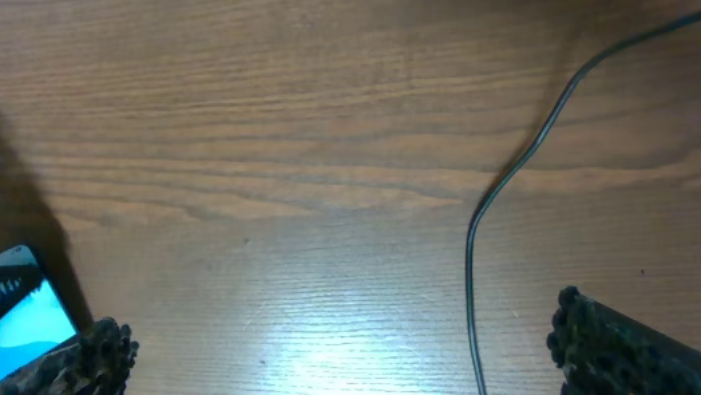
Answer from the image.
### Tell me if the spot at pixel (546, 42) is farther away than the spot at pixel (54, 68).
Nope.

### Looking at this photo, what's the depth of the spot at pixel (403, 210)? In m, please.
0.316

### What's the depth of the spot at pixel (320, 162) in this frame? In m, please.
0.322

### Not the pixel distance, the real one: how far is the spot at pixel (320, 162) from the spot at pixel (403, 210)? In m, please.
0.070

